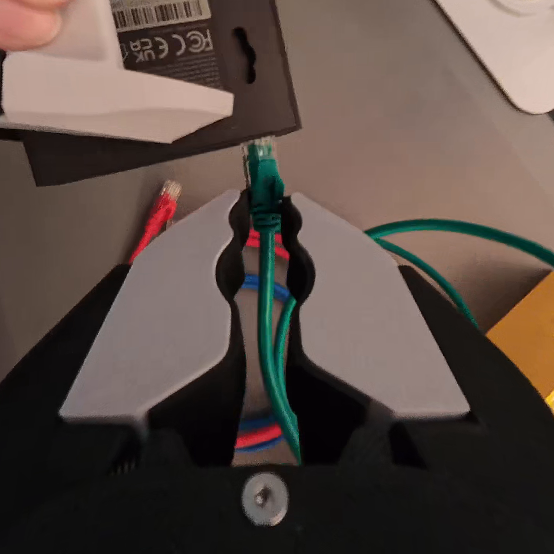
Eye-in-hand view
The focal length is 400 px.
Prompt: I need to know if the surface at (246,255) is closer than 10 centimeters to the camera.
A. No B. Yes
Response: A

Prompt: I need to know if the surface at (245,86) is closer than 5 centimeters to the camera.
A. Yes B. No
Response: B

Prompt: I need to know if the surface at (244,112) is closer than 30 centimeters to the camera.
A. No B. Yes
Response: B

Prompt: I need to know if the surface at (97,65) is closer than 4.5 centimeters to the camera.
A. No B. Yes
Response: A

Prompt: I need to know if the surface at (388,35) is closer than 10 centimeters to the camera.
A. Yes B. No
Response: B

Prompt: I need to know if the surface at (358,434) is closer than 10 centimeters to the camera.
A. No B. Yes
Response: B

